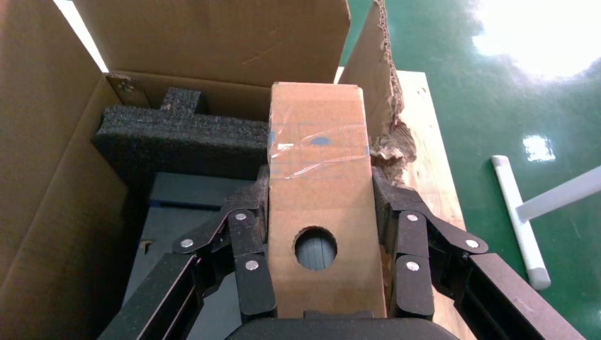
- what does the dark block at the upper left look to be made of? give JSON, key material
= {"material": "foam"}
- depth from camera for pixel (300, 16)
[centimetres] Digits only.
= 32.2
- Distance of the open big box at (43, 178) relative to the black foam at (177, 135) (centimetres)? Digits only.
= 13.0
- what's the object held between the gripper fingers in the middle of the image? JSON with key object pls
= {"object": "small cardboard box with a round hole"}
- please estimate depth for pixel (64, 302)
[centimetres] Digits only.
= 32.6
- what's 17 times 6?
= 17 times 6 is 102.
- How far does the open big box at (43, 178) lie from the point of view of this shot (centimetres)? Digits only.
= 28.8
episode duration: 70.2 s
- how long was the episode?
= The episode lasted 70.2 s.
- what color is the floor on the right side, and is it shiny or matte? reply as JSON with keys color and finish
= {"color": "green", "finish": "shiny"}
